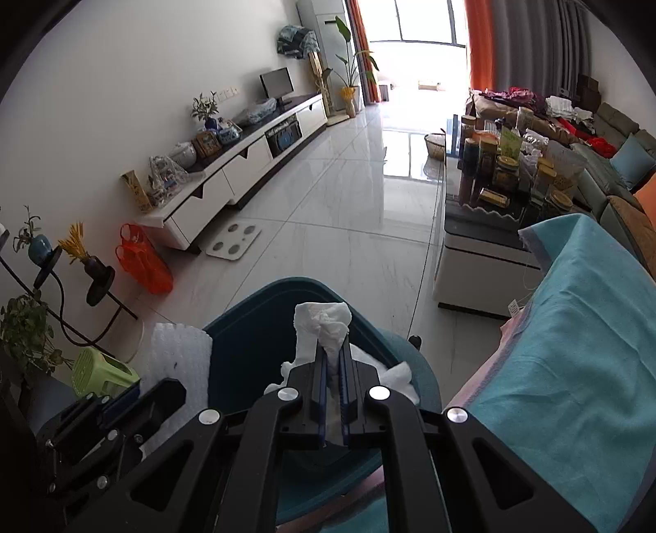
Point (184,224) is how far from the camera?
120.4 centimetres.
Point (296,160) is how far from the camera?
193.7 centimetres.
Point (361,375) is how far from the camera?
9.0 centimetres.
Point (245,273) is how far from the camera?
121.3 centimetres.
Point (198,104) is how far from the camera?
125.1 centimetres.
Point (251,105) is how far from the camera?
170.5 centimetres.
